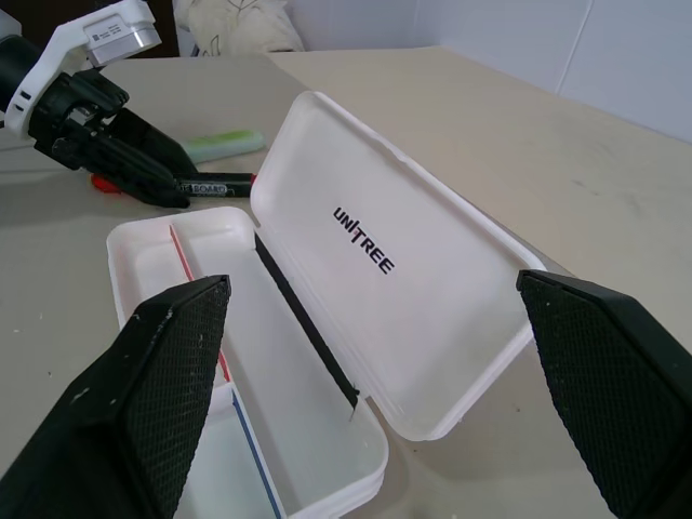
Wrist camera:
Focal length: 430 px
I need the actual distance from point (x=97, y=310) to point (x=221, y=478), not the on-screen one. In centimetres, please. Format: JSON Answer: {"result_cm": 12.9}
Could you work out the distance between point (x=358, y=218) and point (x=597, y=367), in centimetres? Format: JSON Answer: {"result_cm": 14.3}
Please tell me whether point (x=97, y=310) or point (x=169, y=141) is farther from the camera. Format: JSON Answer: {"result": "point (x=169, y=141)"}
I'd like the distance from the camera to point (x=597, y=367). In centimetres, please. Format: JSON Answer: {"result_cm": 7.2}
